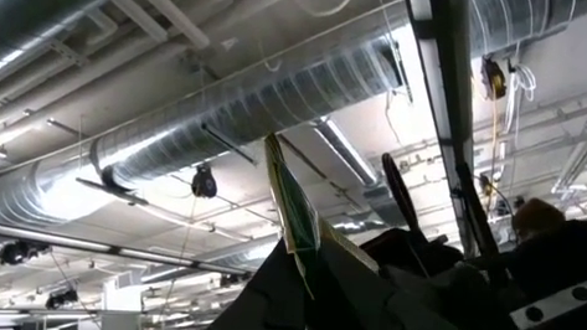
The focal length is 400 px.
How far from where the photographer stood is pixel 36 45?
68.39 inches

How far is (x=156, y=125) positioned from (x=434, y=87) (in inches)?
71.44

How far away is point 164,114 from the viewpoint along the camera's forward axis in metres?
2.797

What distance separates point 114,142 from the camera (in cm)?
289.2

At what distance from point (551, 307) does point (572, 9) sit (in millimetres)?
2710

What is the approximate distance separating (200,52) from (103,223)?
249.2 centimetres

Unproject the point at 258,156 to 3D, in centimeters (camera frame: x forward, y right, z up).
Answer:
(362.9, -31.6, 6.8)

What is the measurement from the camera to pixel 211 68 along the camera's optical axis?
2.827 metres

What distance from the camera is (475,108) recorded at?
3.699 meters

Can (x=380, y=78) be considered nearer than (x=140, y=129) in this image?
Yes

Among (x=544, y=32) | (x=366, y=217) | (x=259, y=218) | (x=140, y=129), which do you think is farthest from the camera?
(x=366, y=217)

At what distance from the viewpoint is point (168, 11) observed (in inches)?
81.37

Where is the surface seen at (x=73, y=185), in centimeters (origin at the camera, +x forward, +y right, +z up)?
(299.7, -167.6, -15.7)

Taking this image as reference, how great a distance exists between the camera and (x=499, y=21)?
2302 mm

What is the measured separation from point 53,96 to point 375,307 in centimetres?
301.8

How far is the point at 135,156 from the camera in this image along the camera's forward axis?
284.7cm

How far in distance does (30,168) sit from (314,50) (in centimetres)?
241.9

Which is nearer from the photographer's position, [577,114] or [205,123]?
[205,123]

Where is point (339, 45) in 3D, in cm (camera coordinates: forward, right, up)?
(245.0, 27.1, 71.0)

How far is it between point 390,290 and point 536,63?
3.990 meters

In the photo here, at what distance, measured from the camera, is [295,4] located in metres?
2.496

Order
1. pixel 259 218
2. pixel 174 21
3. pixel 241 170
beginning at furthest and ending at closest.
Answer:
pixel 259 218 → pixel 241 170 → pixel 174 21
